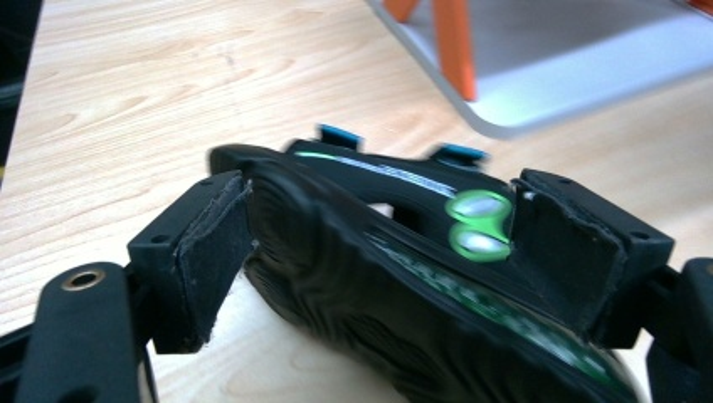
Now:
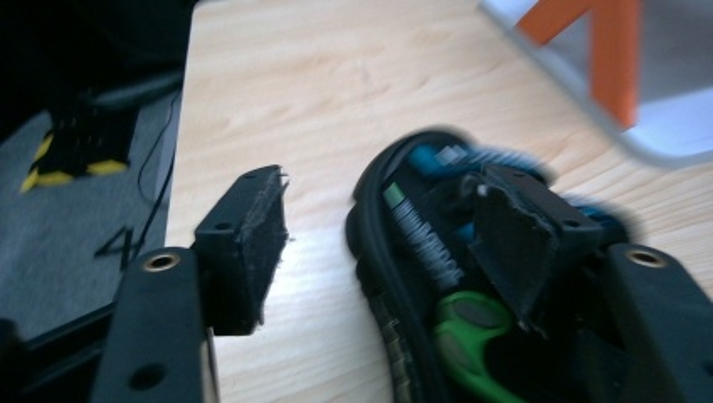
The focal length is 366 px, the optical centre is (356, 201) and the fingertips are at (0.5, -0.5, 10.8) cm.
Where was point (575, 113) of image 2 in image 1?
[430, 89]
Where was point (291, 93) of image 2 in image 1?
[149, 81]
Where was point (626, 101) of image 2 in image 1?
[464, 77]
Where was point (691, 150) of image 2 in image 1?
[525, 121]
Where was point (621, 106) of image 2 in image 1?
[463, 83]
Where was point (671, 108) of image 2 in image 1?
[507, 82]
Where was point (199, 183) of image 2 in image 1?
[33, 187]
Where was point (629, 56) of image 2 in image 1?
[464, 38]
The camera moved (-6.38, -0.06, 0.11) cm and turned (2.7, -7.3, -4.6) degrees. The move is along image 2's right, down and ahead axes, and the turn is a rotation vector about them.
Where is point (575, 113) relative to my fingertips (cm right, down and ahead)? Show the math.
Match in image 1: (430, 89)
Lens distortion: small
Without the rotation = (430, 89) rotated by (-2.7, 7.3, 4.6) degrees = (487, 112)
Shift in x = 487 - 575 = -88 px
Pixels from centre = 487 - 356 = 131 px
Depth = (focal length * move right - pixels from centre * move ahead) / shift = (366 * (-6.38) - 131 * 0.11) / (-88) = (-2335.08 - 14.41) / (-88) = -2349.49 / (-88) = 26.7 cm
Right of the camera = (x - centre x) * depth / focal length = (575 - 356) * 26.7 / 366 = 16.0 cm
Down from the camera = (y - centre y) * depth / focal length = (113 - 201) * 26.7 / 366 = -6.4 cm
From the fingertips = (right, down, depth) - fingertips = (16.0, -6.4, 26.7) - (0.5, -0.5, 10.8) = (15.5, -5.9, 15.9) cm
Between the fingers? no
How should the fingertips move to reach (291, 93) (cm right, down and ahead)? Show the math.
Match in image 1: (149, 81)
Lens distortion: small
Without the rotation = (149, 81) rotated by (-2.7, 7.3, 4.6) degrees = (218, 93)
Shift in x = 218 - 291 = -73 px
Pixels from centre = 218 - 356 = -138 px
Depth = (focal length * move right - pixels from centre * move ahead) / shift = (366 * (-6.38) - (-138) * 0.11) / (-73) = (-2335.08 - (-15.18)) / (-73) = -2319.9 / (-73) = 31.8 cm
Right of the camera = (x - centre x) * depth / focal length = (291 - 356) * 31.8 / 366 = -5.6 cm
Down from the camera = (y - centre y) * depth / focal length = (93 - 201) * 31.8 / 366 = -9.4 cm
From the fingertips = (right, down, depth) - fingertips = (-5.6, -9.4, 31.8) - (0.5, -0.5, 10.8) = (-6.1, -8.9, 21.0) cm
Between the fingers? no
